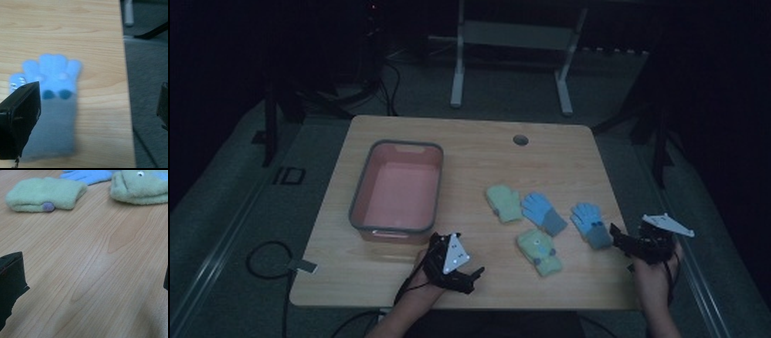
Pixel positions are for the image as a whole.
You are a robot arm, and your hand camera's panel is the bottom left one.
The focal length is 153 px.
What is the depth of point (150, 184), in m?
0.179
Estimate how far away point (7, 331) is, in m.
0.117
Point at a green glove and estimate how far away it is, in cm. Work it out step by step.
Pixel: (47, 194)
Edges: (6, 194), (82, 194)
Span in pixels = 82 − 6 = 76 px
Actual span ≈ 11.3 cm
Depth = focal length × actual span ÷ span in pixels = 153 × 11.3 ÷ 76 = 22.7 cm
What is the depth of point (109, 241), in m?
0.162
